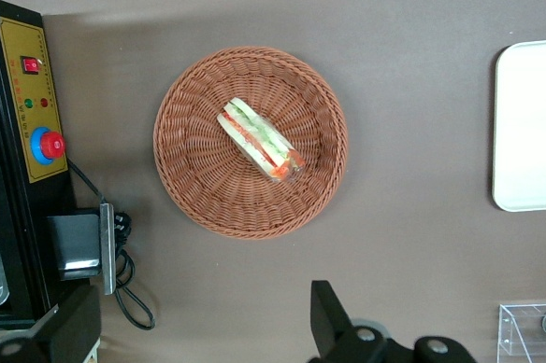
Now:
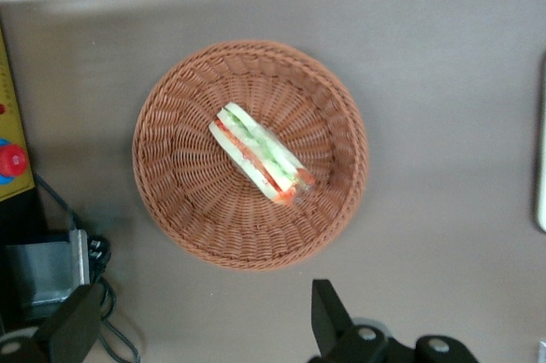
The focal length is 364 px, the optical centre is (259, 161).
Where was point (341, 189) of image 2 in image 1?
[327, 170]
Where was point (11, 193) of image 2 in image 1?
[51, 173]
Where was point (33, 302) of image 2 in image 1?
[66, 267]
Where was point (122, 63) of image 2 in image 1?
[145, 66]
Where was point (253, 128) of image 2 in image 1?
[254, 117]
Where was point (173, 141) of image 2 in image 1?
[186, 130]
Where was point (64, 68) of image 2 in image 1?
[96, 69]
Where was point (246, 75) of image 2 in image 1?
[247, 75]
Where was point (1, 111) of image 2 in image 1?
[45, 104]
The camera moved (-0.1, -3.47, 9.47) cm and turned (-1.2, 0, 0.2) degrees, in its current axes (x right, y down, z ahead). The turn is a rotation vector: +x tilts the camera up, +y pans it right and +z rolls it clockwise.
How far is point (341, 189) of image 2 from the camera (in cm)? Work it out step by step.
Same point in image 1: (327, 170)
Lens distortion: small
With the camera's turn undone = (327, 170) rotated by (1.2, 0, -0.2) degrees = (327, 162)
Parallax in y = 162 − 189 = -27 px
Pixels from centre = 162 − 161 = 1 px
Depth = (focal length × move down − pixels from centre × move ahead) / parallax = (364 × (-3.47) − 1 × 9.47) / (-27) = (-1263.08 − 9.47) / (-27) = -1272.55 / (-27) = 47.1 cm
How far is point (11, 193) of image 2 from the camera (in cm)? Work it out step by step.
Same point in image 1: (51, 173)
Lens distortion: small
With the camera's turn undone = (51, 173) rotated by (1.2, 0, -0.2) degrees = (51, 166)
Parallax in x = 51 − 11 = 40 px
Pixels from centre = 51 − 259 = -208 px
Depth = (focal length × move right − pixels from centre × move ahead) / parallax = (364 × (-0.1) − (-208) × 9.47) / 40 = (-36.4 − (-1969.76)) / 40 = 1933.36 / 40 = 48.3 cm
